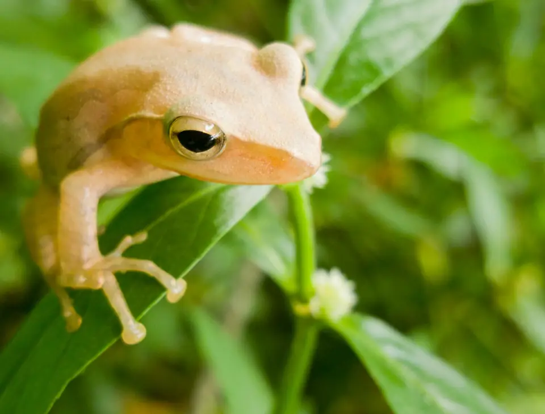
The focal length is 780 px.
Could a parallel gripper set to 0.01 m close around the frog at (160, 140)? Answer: no
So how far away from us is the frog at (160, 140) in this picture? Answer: 0.065 m
